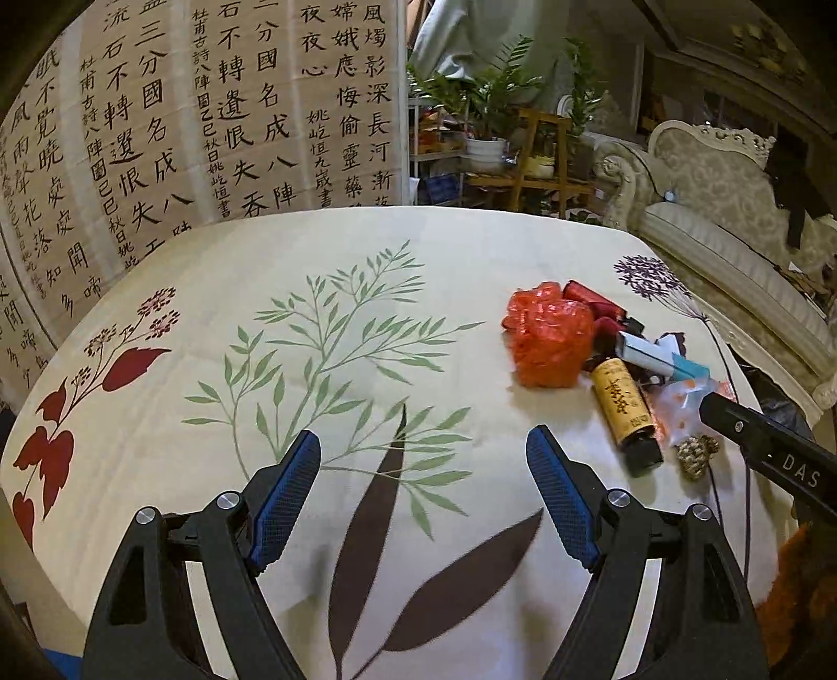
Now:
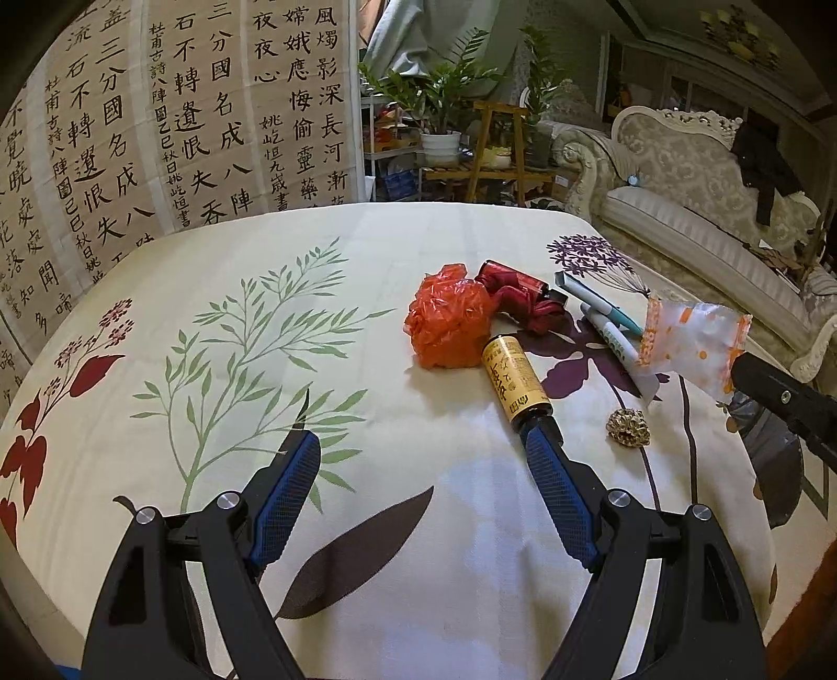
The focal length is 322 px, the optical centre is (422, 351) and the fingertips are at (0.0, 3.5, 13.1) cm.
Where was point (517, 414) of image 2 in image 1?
[628, 435]
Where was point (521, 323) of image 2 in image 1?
[608, 346]
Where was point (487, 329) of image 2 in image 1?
[589, 351]
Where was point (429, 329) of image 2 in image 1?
[540, 349]
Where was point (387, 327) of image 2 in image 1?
[480, 341]
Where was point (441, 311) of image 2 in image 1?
[553, 331]
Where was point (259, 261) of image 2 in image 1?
[322, 258]
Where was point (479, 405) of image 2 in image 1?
[581, 426]
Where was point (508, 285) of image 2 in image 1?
[607, 312]
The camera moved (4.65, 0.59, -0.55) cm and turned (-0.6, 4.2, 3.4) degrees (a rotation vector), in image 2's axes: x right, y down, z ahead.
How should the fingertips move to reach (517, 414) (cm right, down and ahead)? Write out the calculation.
Match in image 1: (628, 435)
Lens distortion: too large to triangulate
Depth by eye ≈ 15.2 cm
Right of the camera ≈ 4.7 cm
Down from the camera ≈ 3.1 cm
Offset = (right, down, depth) - fingertips = (4.7, 3.1, 15.2) - (0.0, 3.5, 13.1) = (4.7, -0.4, 2.1) cm
Is that point where the fingertips would close? no
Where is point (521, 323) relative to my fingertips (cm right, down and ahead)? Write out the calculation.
Match in image 1: (608, 346)
Lens distortion: too large to triangulate
Depth by eye ≈ 21.3 cm
Right of the camera ≈ 6.8 cm
Down from the camera ≈ -2.0 cm
Offset = (right, down, depth) - fingertips = (6.8, -2.0, 21.3) - (0.0, 3.5, 13.1) = (6.8, -5.5, 8.2) cm
Is that point where the fingertips would close? no
